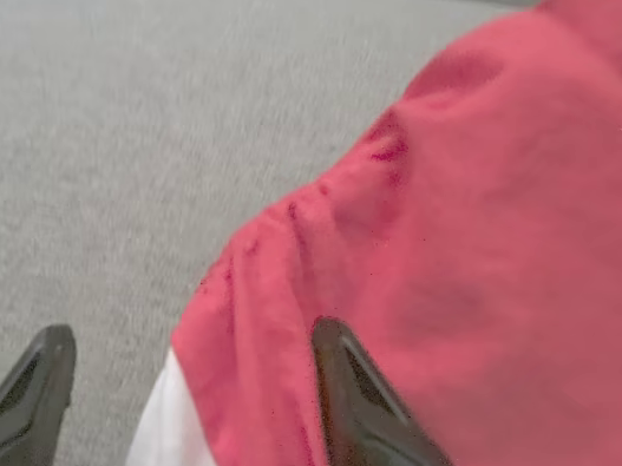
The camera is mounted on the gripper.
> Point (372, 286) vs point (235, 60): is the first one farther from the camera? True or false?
False.
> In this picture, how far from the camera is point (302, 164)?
0.193m.
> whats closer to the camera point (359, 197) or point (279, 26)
Point (359, 197).
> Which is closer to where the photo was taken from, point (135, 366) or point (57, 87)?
Point (135, 366).
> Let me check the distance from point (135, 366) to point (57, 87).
0.127m.
